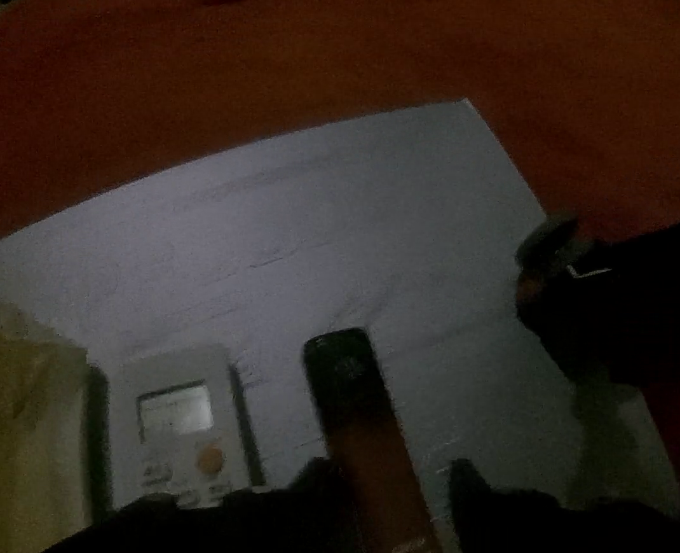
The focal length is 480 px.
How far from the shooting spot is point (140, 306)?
7.81 inches

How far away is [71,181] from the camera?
0.896 ft

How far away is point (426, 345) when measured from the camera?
0.187m

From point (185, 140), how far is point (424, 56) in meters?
0.176

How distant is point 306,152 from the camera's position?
0.779 feet

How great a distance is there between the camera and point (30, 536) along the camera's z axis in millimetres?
120

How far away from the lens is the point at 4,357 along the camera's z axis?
13.1cm

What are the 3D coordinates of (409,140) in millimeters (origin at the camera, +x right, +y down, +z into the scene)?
(35, -73, 240)

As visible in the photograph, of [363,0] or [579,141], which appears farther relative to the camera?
[363,0]

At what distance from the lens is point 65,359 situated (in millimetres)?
154

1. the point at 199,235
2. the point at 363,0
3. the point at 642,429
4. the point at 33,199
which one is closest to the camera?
the point at 642,429

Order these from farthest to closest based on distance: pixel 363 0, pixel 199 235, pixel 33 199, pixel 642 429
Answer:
1. pixel 363 0
2. pixel 33 199
3. pixel 199 235
4. pixel 642 429

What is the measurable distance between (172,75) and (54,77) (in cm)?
13.2

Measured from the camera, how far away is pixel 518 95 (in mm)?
297

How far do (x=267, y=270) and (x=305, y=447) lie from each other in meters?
0.078

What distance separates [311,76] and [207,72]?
3.08 inches

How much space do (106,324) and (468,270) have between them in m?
0.164

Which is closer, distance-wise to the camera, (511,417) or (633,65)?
(511,417)

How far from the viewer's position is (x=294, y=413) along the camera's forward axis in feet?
0.571

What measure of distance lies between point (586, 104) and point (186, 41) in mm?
312

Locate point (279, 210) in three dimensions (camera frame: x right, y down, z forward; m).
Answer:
(-0.029, -0.031, 0.221)

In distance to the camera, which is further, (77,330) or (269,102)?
(269,102)

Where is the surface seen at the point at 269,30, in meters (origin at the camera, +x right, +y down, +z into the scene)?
(-0.060, -0.198, 0.337)
